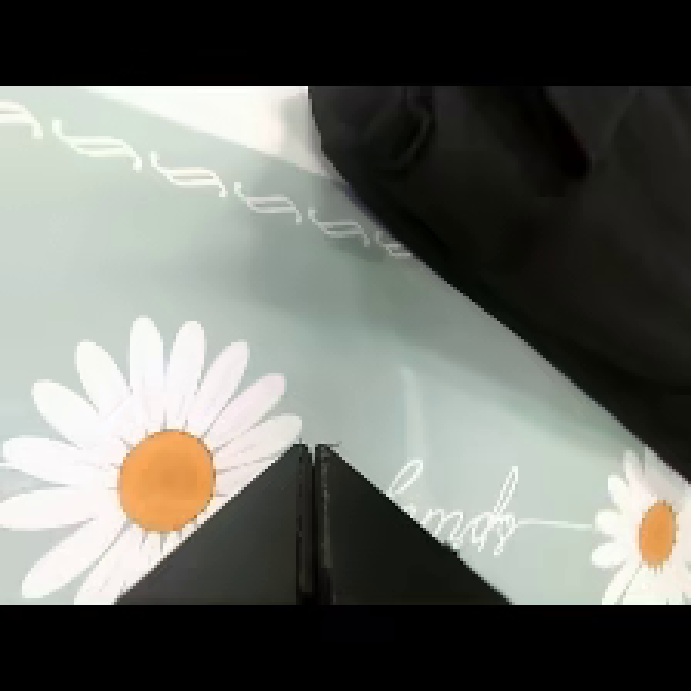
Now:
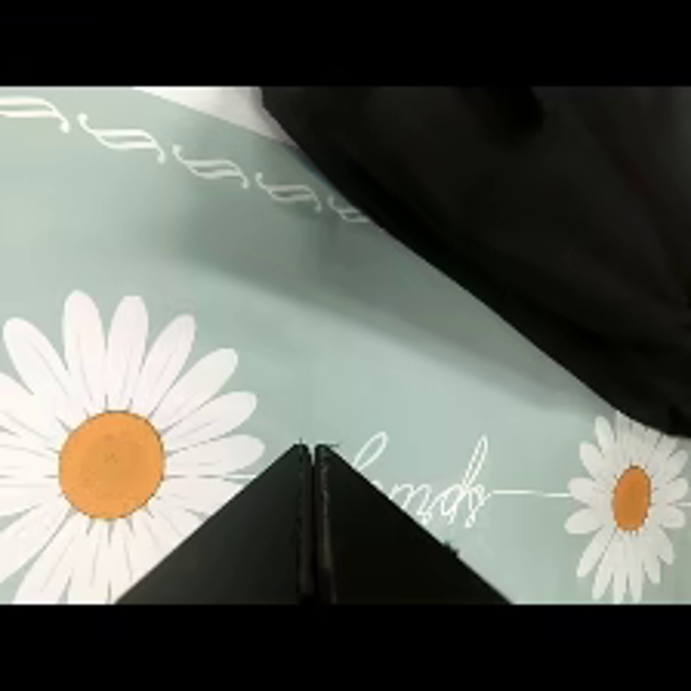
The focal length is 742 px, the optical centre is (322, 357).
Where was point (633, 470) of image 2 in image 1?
[660, 506]
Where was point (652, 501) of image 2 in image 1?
[677, 538]
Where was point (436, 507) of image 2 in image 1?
[467, 534]
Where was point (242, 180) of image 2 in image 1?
[296, 216]
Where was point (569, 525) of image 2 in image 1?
[595, 558]
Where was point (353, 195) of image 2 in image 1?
[398, 232]
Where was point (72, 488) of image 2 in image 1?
[130, 501]
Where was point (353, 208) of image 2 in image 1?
[397, 243]
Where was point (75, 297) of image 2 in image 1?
[140, 322]
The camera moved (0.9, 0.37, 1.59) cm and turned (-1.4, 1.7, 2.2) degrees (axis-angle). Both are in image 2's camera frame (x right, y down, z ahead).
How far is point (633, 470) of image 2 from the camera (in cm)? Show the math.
In image 1: (660, 506)
Lens distortion: small
Corrected for the turn = (660, 506) rotated by (1.4, -1.7, -2.2) degrees = (637, 473)
Disparity in x = 637 − 633 = 4 px, too small to triangulate
Estimated depth ≈ 43.2 cm
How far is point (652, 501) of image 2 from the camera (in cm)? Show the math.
In image 1: (677, 538)
Lens distortion: small
Corrected for the turn = (677, 538) rotated by (1.4, -1.7, -2.2) degrees = (655, 504)
Disparity in x = 655 − 652 = 3 px, too small to triangulate
Estimated depth ≈ 44.3 cm
